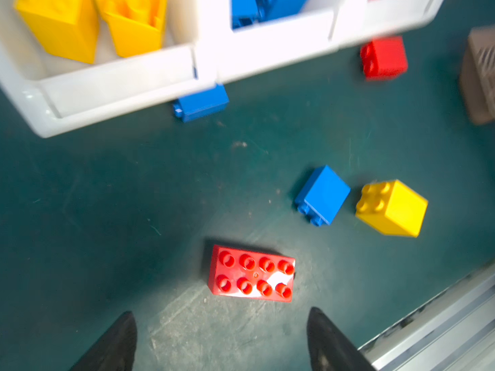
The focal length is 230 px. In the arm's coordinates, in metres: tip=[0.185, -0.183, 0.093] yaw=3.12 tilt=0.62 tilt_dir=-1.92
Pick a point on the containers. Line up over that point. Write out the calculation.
Containers: pixel (124, 82)
Where the gripper would land: (194, 267)
Offset right in the image ≈ -0.049 m
Offset up in the image ≈ 0.113 m
Image right, in the arm's axes = (cos(yaw), sin(yaw)) = (cos(3.12), sin(3.12)) = (-1.000, 0.022)
Image up, in the arm's axes = (-sin(yaw), cos(yaw)) = (-0.022, -1.000)
Move = offset right · image right + offset up · image up = -0.049 · (-1.000, 0.022) + 0.113 · (-0.022, -1.000) = (0.047, -0.114) m
New position = tip + move = (0.185, -0.183) + (0.047, -0.114) = (0.232, -0.297) m
Distance to move = √(0.047² + (-0.114)²) = 0.123 m
Already lined up (within 0.02 m)? 0.123 ≥ 0.02, so no
